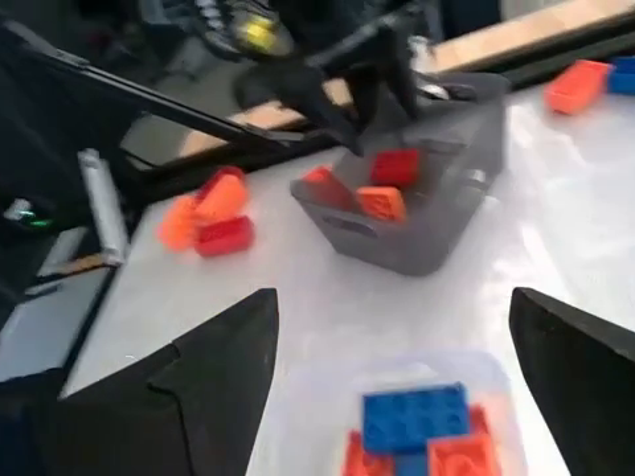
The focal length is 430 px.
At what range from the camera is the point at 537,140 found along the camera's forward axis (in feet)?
1.385

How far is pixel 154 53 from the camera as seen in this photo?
375.9 cm

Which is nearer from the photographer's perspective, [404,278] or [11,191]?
[404,278]

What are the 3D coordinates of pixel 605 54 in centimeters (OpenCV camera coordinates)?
(31.8, -20.3, 44.4)

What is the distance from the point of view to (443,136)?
0.482 m

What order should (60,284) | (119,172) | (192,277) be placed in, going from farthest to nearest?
(60,284), (119,172), (192,277)

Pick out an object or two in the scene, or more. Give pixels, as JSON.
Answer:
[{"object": "clear tray", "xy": [406, 377]}]

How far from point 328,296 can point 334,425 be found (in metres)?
0.118

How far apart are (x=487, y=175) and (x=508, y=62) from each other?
21.1 centimetres

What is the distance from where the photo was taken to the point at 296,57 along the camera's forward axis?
318 millimetres

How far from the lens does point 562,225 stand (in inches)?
13.61

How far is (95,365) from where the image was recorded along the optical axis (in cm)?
46.5

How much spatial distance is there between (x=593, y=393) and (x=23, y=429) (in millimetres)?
81

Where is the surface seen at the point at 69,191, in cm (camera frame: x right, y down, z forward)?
(-35.2, -6.7, 63.8)

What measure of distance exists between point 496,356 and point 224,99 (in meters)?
2.770

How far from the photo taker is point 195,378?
0.212ft

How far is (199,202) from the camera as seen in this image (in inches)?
21.45

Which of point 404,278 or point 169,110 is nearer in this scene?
point 404,278
